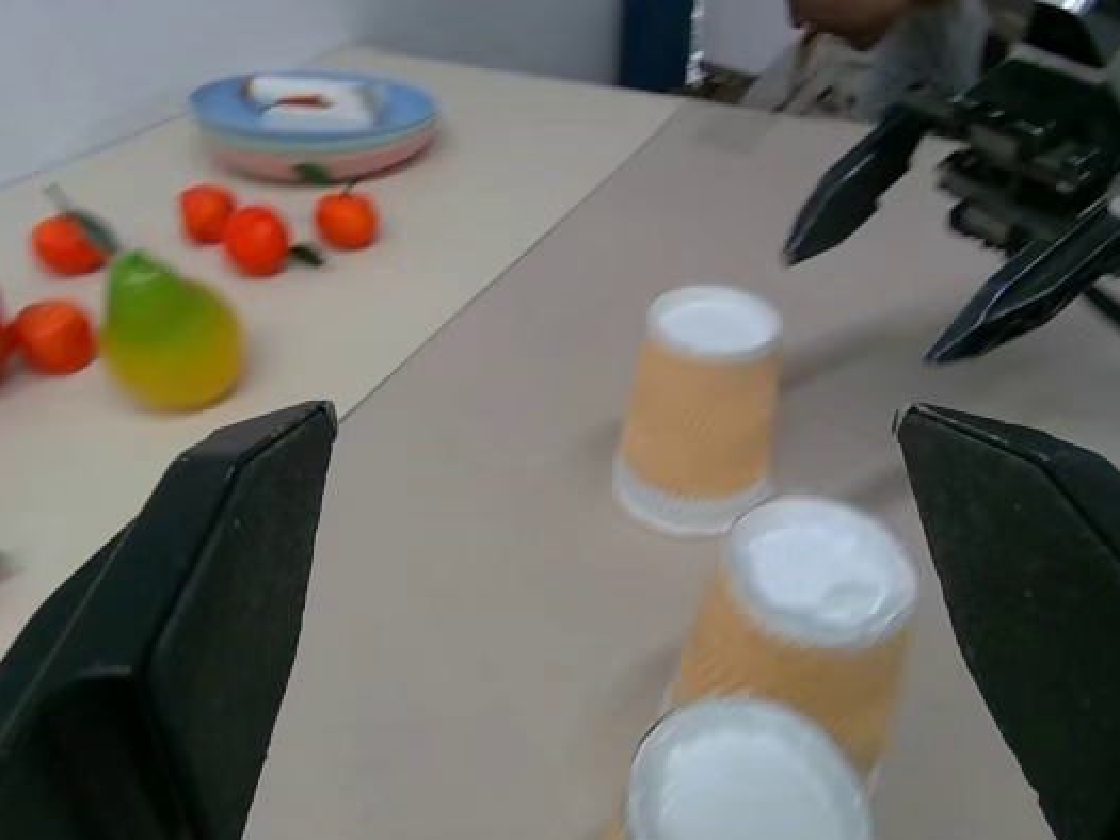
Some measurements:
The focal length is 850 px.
What width must the gripper clear to close on the cup at (694, 461)?
Options: 10 cm | 6 cm | 3 cm | 16 cm
-> 6 cm
Measure longest side of the cup at (694, 461).
Options: 18 cm | 10 cm | 6 cm | 3 cm
-> 10 cm
